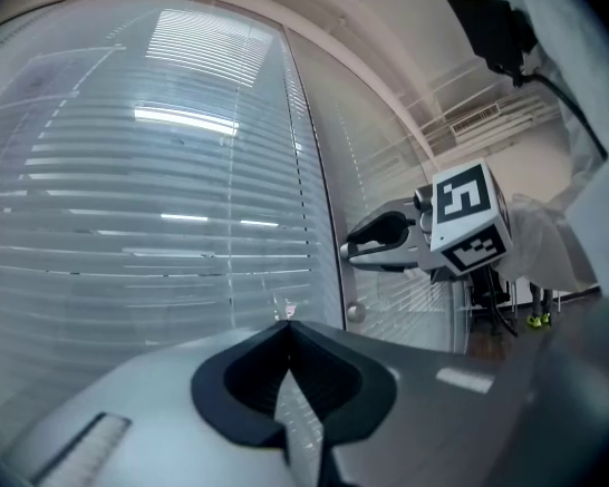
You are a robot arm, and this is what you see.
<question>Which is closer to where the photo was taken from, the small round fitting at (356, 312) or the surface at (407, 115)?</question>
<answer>The small round fitting at (356, 312) is the nearer one.</answer>
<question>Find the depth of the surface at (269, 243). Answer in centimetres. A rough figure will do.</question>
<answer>Its depth is about 18 centimeters.</answer>
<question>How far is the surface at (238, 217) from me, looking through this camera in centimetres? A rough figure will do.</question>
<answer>Somewhere near 17 centimeters.</answer>
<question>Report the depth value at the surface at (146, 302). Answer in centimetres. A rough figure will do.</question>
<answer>10 centimeters.</answer>
